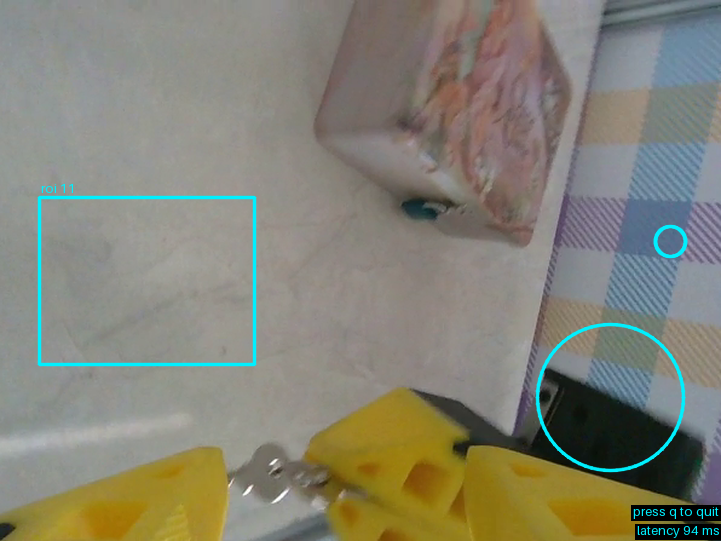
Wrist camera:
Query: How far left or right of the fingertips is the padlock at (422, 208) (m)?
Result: 0.070 meters right
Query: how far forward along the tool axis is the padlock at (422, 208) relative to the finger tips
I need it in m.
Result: 0.333 meters
